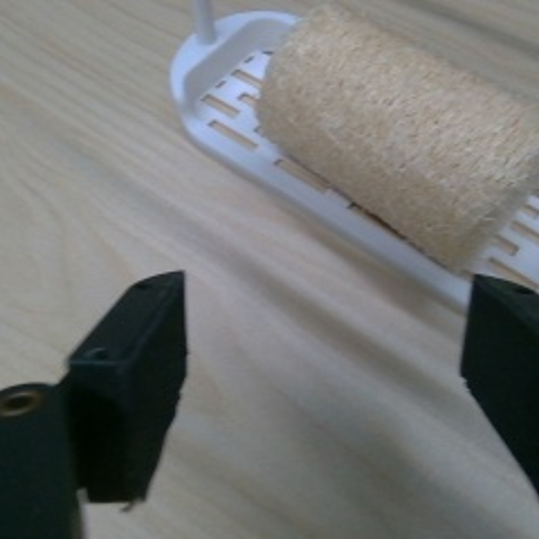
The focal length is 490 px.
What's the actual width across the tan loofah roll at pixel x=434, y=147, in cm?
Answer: 4.6 centimeters.
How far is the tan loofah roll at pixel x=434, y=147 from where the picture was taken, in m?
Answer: 0.128 meters.
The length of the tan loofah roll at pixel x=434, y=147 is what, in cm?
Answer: 8.1 centimeters.
